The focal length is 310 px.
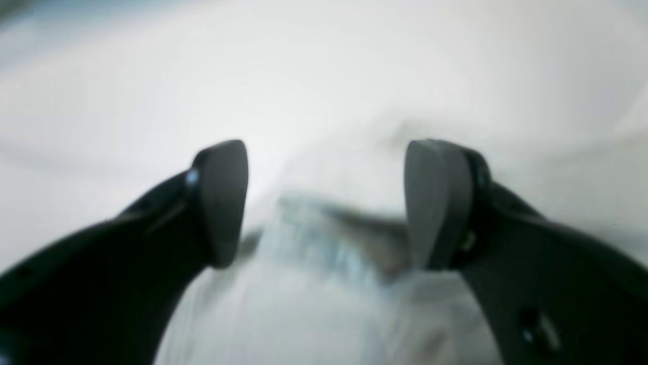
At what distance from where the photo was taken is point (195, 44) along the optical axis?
34.9cm

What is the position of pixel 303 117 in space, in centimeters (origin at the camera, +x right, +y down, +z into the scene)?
(-2.0, -6.2, 29.7)

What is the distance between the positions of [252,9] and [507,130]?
302 millimetres

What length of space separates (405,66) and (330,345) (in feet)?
0.85

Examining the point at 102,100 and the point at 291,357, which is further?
the point at 102,100

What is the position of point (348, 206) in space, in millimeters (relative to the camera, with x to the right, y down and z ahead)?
(21, 20, 264)

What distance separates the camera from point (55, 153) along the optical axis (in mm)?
329

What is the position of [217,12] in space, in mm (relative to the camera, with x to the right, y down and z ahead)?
(-125, -199, 361)

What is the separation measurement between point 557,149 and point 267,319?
0.907ft

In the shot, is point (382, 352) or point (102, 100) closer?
point (382, 352)

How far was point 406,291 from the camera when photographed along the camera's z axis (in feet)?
0.78

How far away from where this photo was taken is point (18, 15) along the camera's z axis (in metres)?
0.41

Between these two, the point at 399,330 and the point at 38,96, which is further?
the point at 38,96

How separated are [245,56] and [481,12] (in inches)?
9.85

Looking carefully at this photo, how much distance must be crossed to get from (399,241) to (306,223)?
7.9cm

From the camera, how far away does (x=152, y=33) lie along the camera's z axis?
0.36m

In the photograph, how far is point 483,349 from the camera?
0.22m

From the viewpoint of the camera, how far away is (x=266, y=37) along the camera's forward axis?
0.34 m

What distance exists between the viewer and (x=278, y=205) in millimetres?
273

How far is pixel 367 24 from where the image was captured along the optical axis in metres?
0.32

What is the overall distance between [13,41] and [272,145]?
0.40m
